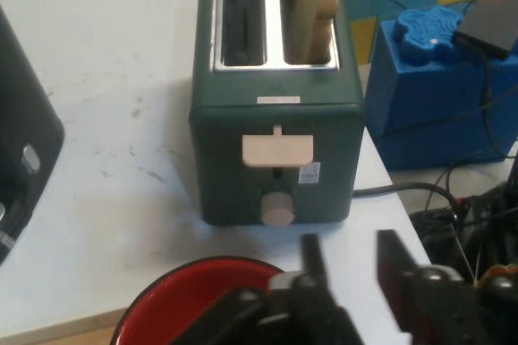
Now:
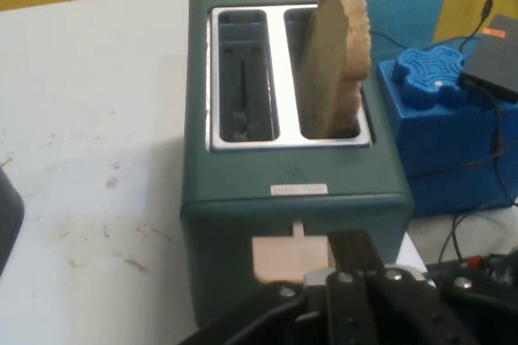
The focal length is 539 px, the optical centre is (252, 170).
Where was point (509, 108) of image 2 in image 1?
[499, 65]
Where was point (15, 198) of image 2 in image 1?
[57, 122]
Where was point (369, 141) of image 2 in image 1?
[336, 66]
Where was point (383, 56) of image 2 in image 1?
[389, 17]
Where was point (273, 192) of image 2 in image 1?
[258, 101]
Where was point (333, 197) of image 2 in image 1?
[304, 106]
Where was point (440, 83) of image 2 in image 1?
[435, 41]
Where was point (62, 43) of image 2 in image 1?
out of view
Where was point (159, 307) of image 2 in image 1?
[174, 208]
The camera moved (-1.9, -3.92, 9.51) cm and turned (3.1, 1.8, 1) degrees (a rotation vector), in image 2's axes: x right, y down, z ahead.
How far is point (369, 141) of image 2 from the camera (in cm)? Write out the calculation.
In image 1: (336, 66)
Lens distortion: small
With the camera's turn undone = (336, 66) rotated by (-3.1, -1.8, -1) degrees = (317, 95)
Disparity in x = 317 − 369 = -52 px
Pixels from centre = 317 − 252 = 65 px
Depth = (focal length × move right − pixels from centre × move ahead) / disparity = (539 × (-1.9) − 65 × 9.51) / (-52) = (-1024.1 − 618.15) / (-52) = -1642.25 / (-52) = 31.6 cm
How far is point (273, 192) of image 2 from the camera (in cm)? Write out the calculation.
In image 1: (258, 101)
Lens distortion: small
With the camera's turn undone = (258, 101) rotated by (-3.1, -1.8, -1) degrees = (240, 131)
Disparity in y = 131 − 192 = -61 px
Pixels from centre = 131 − 170 = -39 px
Depth = (focal length × move down − pixels from centre × move ahead) / disparity = (539 × (-3.92) − (-39) × 9.51) / (-61) = (-2112.88 − (-370.89)) / (-61) = -1741.99 / (-61) = 28.6 cm
